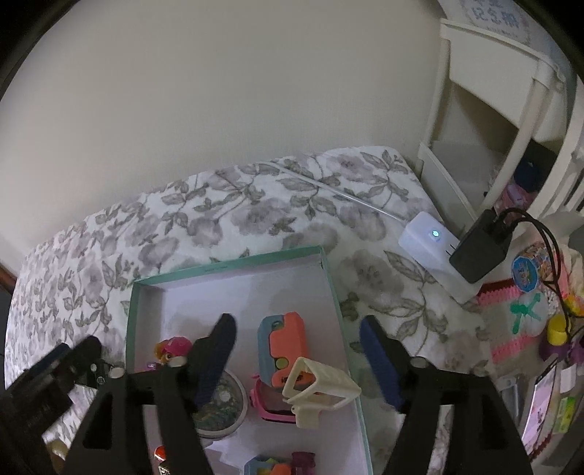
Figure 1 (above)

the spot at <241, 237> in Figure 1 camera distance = 11 inches
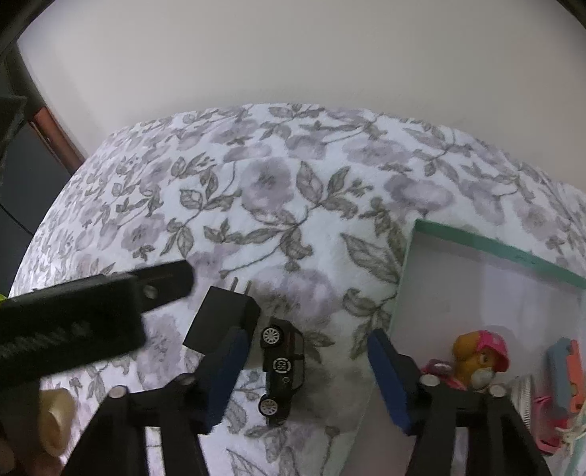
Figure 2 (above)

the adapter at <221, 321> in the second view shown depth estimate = 6 inches
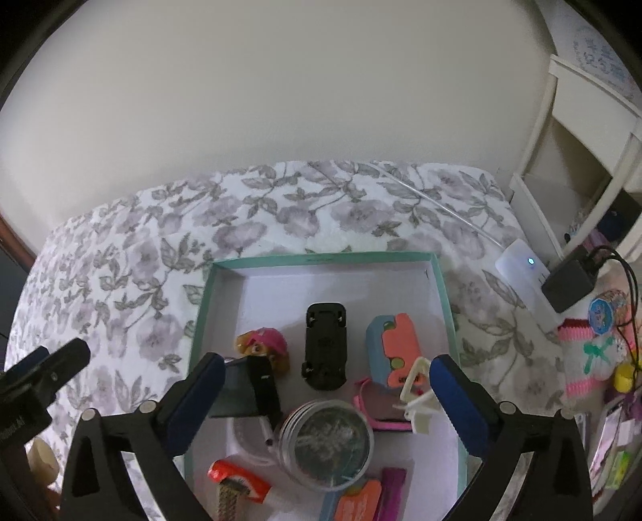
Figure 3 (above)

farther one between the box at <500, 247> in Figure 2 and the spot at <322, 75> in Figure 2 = The spot at <322, 75> in Figure 2
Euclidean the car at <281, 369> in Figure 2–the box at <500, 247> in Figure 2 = 7 inches
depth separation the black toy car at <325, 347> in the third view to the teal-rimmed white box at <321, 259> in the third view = 2 inches
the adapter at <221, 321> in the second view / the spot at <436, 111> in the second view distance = 15 inches
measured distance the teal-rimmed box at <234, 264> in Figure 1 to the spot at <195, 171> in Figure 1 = 9 inches
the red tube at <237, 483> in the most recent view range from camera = 5 inches
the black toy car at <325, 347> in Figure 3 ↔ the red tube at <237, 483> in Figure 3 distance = 5 inches
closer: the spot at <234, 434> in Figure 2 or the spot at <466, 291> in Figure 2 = The spot at <234, 434> in Figure 2
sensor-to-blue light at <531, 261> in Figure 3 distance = 8 inches
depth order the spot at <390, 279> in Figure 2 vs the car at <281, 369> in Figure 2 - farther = The spot at <390, 279> in Figure 2
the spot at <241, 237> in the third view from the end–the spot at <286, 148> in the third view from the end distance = 7 inches
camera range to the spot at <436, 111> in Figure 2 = 11 inches
